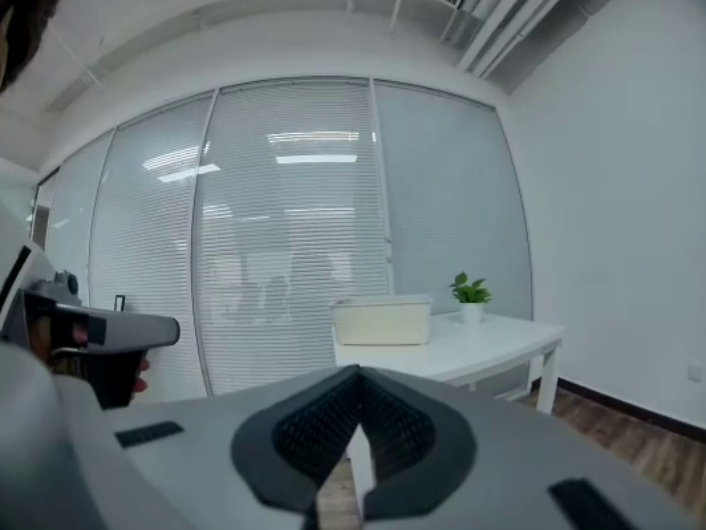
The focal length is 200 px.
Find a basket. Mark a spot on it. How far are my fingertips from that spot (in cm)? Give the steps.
Where the fingertips would meet: at (356, 364), depth ≈ 10.7 cm
Basket: at (384, 322), depth ≈ 63.4 cm
Forward = object depth - fingertip depth = 63.4 - 10.7 = 52.7 cm
Right of the fingertips ≈ 5.6 cm
Down from the fingertips ≈ 11.3 cm
Distance = sqrt(forward^2 + right^2 + down^2) = sqrt(52.7^2 + 5.6^2 + 11.3^2) = 54.2 cm
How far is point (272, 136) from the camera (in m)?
0.981
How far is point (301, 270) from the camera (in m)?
0.982
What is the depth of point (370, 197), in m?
1.057
